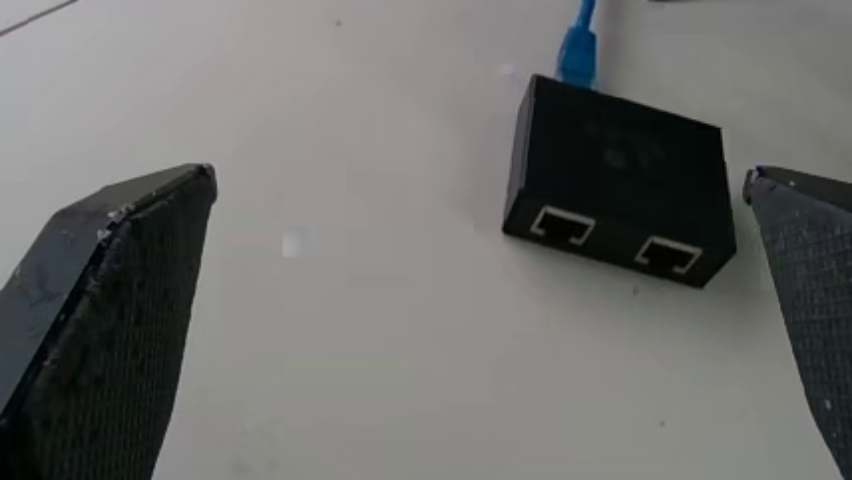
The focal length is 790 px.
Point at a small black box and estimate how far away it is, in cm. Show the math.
Pixel: (616, 180)
Endpoints: (513, 152), (732, 213)
Apparent span = √((732 − 513)² + (213 − 152)²) = 227 px
Physical span ≈ 5.7 cm
Distance from the camera = focal length × physical span / apparent span = 790 × 5.7 / 227 = 19.8 cm
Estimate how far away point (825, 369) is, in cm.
8.3
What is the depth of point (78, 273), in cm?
6.8
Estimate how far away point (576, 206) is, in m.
0.187
